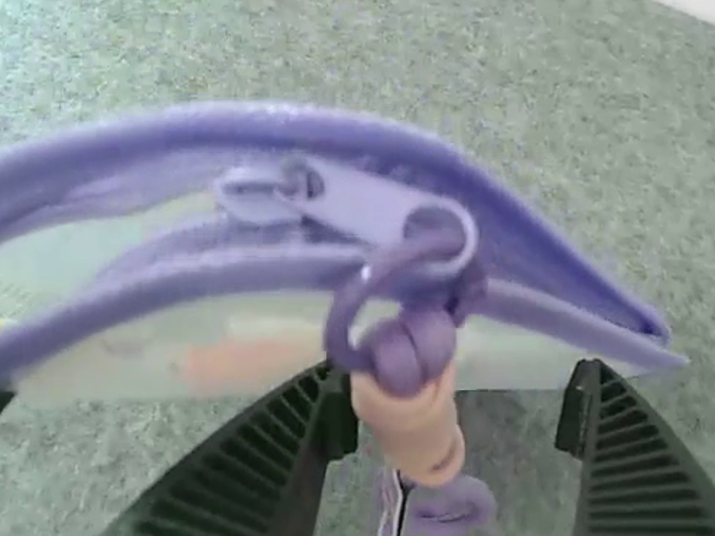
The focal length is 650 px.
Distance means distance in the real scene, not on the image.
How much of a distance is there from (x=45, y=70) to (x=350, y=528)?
299 millimetres

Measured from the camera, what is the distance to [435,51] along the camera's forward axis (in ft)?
1.226

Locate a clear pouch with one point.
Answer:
(221, 301)

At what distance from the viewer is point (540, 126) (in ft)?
1.136

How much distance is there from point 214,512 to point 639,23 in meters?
0.382

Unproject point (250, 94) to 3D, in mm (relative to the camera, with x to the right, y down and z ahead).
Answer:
(-59, -96, 366)

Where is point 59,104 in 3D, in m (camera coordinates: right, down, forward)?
(-0.162, -0.089, 0.366)

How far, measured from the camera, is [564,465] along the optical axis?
273 millimetres

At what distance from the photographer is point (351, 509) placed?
0.884 ft

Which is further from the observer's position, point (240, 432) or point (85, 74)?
point (85, 74)

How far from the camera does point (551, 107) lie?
0.351m

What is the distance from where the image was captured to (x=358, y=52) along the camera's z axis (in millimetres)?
376

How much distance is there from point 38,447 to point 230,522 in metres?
0.238

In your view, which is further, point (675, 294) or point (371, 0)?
point (371, 0)

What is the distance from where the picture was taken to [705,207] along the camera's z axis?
0.319 metres

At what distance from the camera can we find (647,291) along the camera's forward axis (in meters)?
0.303

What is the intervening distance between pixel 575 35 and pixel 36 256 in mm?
309

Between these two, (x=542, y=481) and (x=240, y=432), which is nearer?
(x=240, y=432)

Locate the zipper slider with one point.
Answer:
(282, 187)
